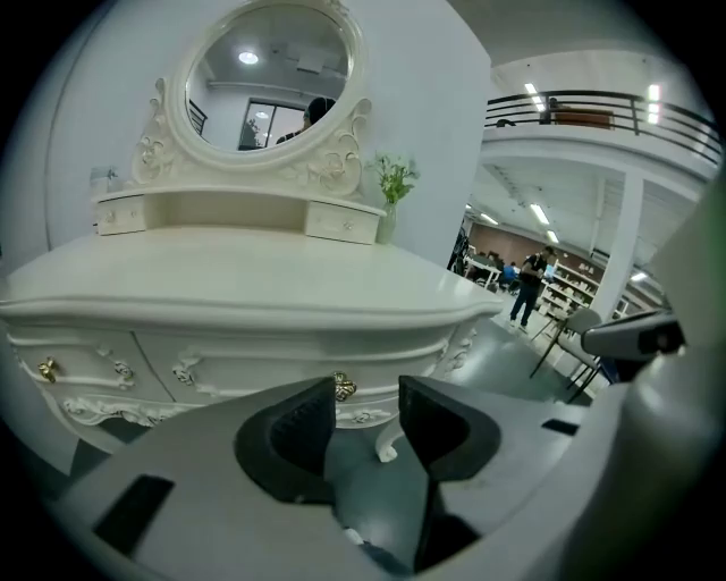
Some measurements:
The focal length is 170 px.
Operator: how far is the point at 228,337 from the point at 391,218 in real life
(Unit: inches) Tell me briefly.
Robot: A string stretched from the point at 391,218 to the point at 228,337 would measure 19.3 inches.
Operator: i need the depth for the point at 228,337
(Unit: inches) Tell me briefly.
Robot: The camera is separated from the point at 228,337 by 3.8 inches.
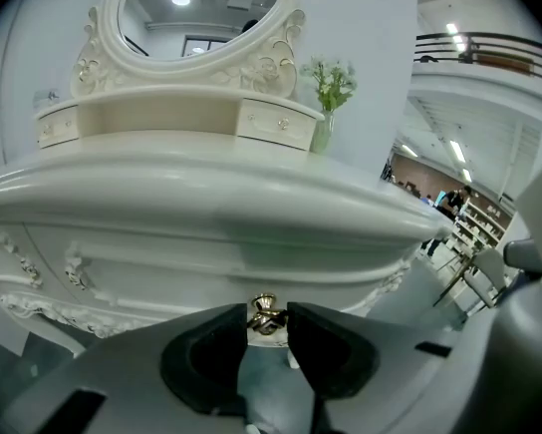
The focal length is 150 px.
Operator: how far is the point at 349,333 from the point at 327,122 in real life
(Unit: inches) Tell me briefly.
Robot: A string stretched from the point at 327,122 to the point at 349,333 would measure 18.3 inches.
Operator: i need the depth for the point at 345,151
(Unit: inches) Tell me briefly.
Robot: The camera is separated from the point at 345,151 by 20.7 inches.
